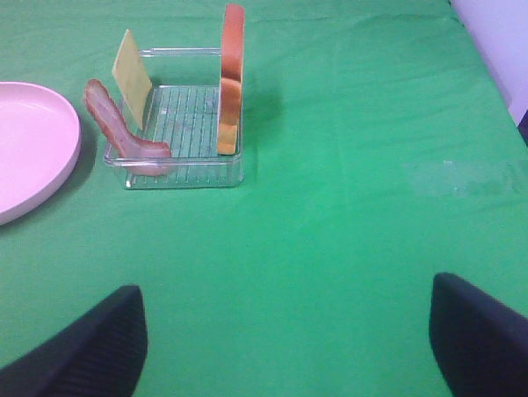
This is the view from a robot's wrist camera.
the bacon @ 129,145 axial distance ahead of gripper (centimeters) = 33.8
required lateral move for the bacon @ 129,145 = left
